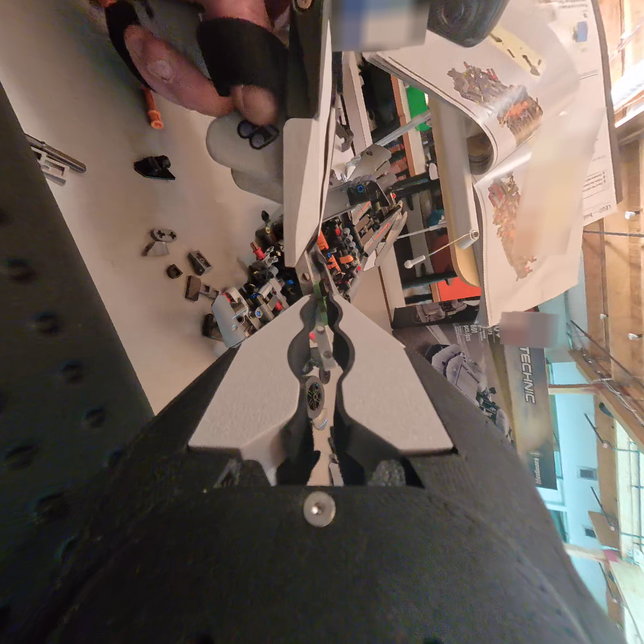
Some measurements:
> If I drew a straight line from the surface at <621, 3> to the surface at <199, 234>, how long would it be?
I'd say 632.6 centimeters.
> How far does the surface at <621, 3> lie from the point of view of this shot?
Estimated at 337.4 centimeters.
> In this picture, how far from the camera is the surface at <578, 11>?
Roughly 37.2 centimeters.
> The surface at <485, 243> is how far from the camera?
It's 36.0 centimeters away.
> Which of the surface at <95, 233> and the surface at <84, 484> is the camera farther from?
Farther: the surface at <95, 233>
